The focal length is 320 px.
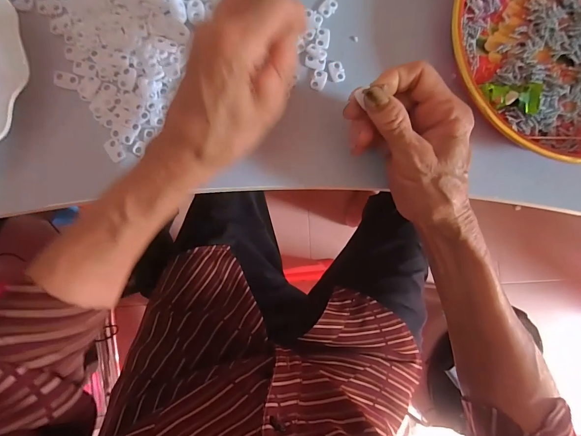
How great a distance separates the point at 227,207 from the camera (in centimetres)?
49.6

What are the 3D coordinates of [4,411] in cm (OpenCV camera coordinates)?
(-17.1, 11.5, 19.4)

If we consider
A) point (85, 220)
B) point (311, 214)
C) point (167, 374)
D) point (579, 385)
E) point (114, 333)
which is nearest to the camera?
point (85, 220)

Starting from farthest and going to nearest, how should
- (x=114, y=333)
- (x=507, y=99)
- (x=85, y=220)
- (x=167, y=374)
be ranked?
(x=114, y=333)
(x=167, y=374)
(x=507, y=99)
(x=85, y=220)

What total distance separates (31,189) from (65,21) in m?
0.14

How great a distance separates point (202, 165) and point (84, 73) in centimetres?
14.9

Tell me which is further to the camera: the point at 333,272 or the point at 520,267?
the point at 520,267

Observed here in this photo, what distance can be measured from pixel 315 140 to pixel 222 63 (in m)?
0.12

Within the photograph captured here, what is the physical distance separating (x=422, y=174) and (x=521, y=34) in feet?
0.65

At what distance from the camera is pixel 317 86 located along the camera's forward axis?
0.28 meters

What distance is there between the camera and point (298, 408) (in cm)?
28.9

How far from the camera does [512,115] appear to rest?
0.950 ft

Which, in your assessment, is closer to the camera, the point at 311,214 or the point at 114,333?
the point at 114,333

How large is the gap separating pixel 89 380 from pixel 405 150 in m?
0.79

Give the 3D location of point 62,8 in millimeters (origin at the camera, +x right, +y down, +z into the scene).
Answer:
(-183, -168, 260)

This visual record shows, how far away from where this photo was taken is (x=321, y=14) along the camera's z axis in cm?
28.8

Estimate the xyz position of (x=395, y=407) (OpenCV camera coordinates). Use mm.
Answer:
(134, 241, 414)

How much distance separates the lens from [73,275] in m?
0.21

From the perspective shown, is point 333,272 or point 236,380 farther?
point 333,272

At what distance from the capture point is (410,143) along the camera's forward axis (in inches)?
8.58

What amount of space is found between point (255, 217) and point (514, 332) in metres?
0.36

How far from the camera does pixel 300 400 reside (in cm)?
29.8

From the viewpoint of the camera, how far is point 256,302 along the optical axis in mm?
417
